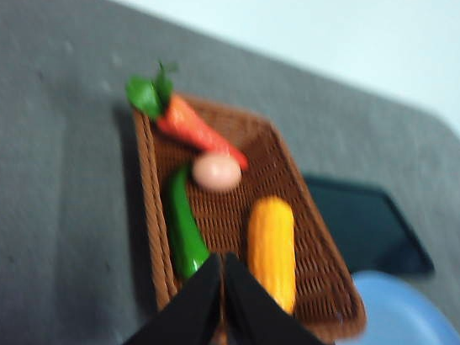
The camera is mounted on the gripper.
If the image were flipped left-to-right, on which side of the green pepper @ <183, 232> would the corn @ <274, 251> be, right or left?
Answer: left
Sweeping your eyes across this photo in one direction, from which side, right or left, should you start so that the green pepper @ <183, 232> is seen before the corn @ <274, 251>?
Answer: left
